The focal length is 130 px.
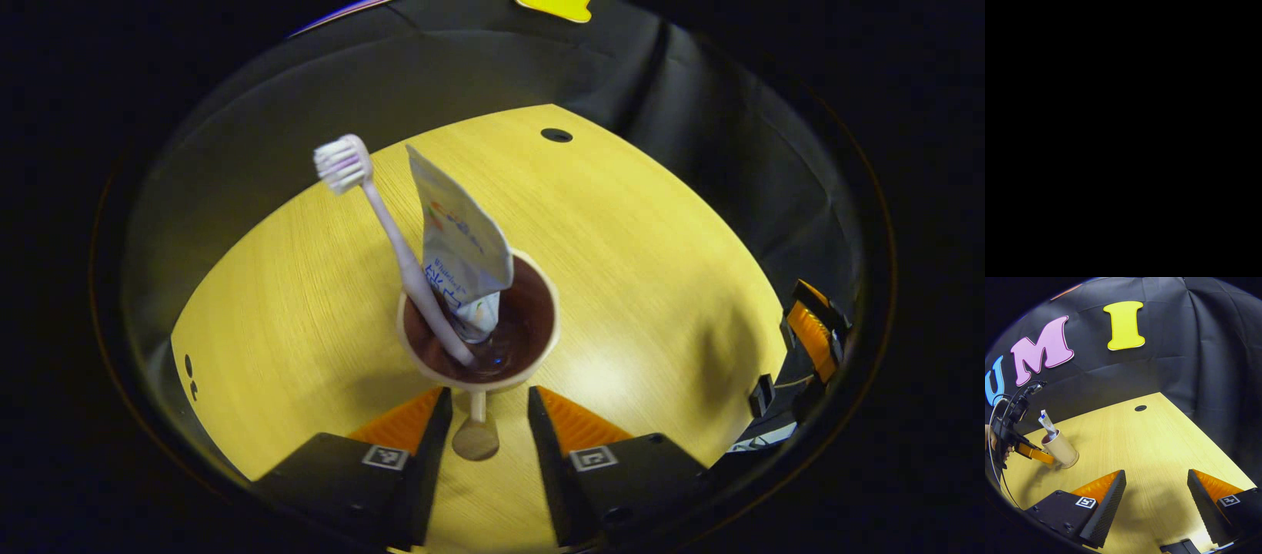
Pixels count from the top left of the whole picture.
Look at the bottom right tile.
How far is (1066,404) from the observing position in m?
0.614

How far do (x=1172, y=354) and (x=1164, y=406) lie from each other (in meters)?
0.307

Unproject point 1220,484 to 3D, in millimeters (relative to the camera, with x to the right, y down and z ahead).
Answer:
(87, 78, 74)

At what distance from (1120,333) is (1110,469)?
574mm

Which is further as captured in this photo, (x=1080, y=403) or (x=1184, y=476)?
(x=1080, y=403)

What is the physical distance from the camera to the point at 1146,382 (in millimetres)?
602

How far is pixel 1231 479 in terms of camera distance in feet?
0.450

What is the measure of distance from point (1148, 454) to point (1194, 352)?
58.2cm

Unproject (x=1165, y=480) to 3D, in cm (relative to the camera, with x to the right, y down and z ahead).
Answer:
(7.6, 14.8, 20.7)

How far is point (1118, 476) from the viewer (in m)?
0.130

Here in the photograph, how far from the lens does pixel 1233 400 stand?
14.79 inches

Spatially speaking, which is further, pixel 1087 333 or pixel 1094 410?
pixel 1094 410

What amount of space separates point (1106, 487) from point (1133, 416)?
1.305 feet

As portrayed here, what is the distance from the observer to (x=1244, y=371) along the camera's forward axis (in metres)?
0.283

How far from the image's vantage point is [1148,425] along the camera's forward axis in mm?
404

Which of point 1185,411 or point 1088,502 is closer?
point 1088,502

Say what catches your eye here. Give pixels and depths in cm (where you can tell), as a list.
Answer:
- coaster (1072,462): 33.8 cm
- toothpaste (1047,423)
- cup (1060,448): 31.7 cm

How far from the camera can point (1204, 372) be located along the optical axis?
1.491 ft
